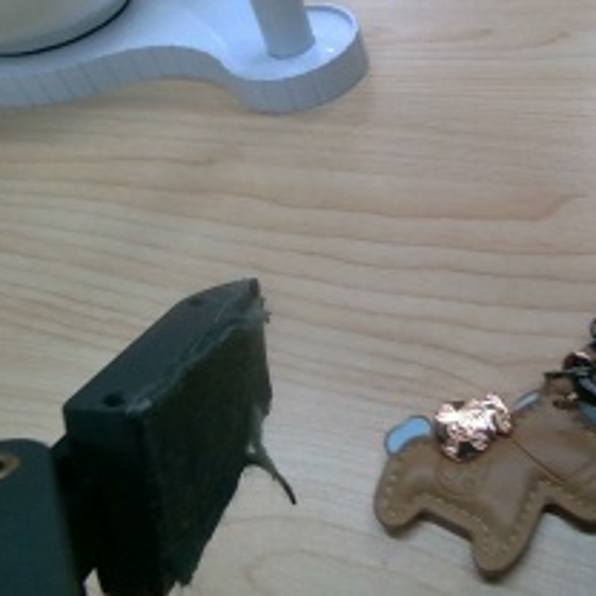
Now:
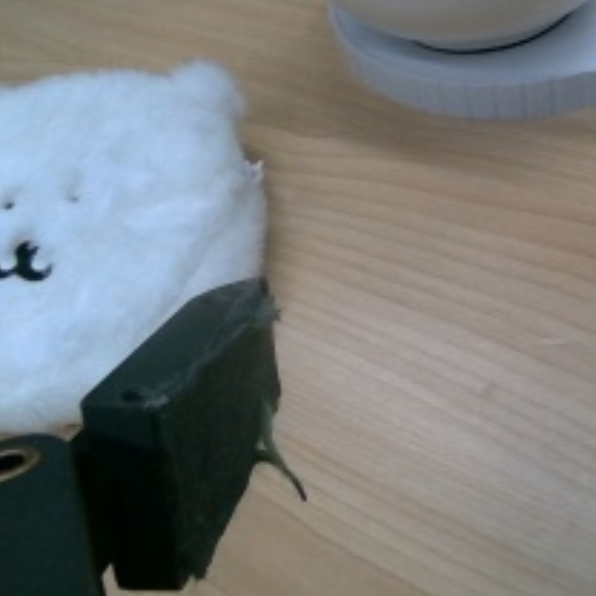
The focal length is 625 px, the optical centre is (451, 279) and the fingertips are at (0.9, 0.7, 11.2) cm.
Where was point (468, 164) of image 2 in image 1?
[19, 137]
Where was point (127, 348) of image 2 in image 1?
out of view
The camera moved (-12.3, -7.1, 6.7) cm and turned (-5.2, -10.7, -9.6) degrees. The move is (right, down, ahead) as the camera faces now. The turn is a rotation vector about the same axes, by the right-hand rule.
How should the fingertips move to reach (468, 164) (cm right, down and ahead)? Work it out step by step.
Same point in image 1: (19, 137)
Lens distortion: small
Corrected for the turn = (19, 137) rotated by (5.2, 10.7, 9.6) degrees = (195, 37)
Shift in x = 195 − 468 = -273 px
Pixels from centre = 195 − 451 = -256 px
Depth = (focal length × move right − pixels from centre × move ahead) ÷ shift = (625 × (-12.3) − (-256) × 6.7) ÷ (-273) = (-7687.5 − (-1715.2)) ÷ (-273) = -5972.3 ÷ (-273) = 21.9 cm
Right of the camera = (x − centre x) × depth ÷ focal length = (468 − 451) × 21.9 ÷ 625 = 0.6 cm
Down from the camera = (y − centre y) × depth ÷ focal length = (164 − 279) × 21.9 ÷ 625 = -4.0 cm
From the fingertips = (right, down, depth) − fingertips = (0.6, -4.0, 21.9) − (0.9, 0.7, 11.2) = (-0.3, -4.7, 10.7) cm
Would closing now pinch that exact spot? no
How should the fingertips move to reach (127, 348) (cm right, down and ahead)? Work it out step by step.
Same point in image 1: out of view, so can't triangulate
Depth ≈ 17.0 cm
Right of the camera = (x − centre x) × depth ÷ focal length = (127 − 451) × 17.0 ÷ 625 = -8.8 cm
Down from the camera = (y − centre y) × depth ÷ focal length = (348 − 279) × 17.0 ÷ 625 = 1.9 cm
From the fingertips = (right, down, depth) − fingertips = (-8.8, 1.9, 17.0) − (0.9, 0.7, 11.2) = (-9.7, 1.2, 5.8) cm
Would closing now pinch that exact spot? no
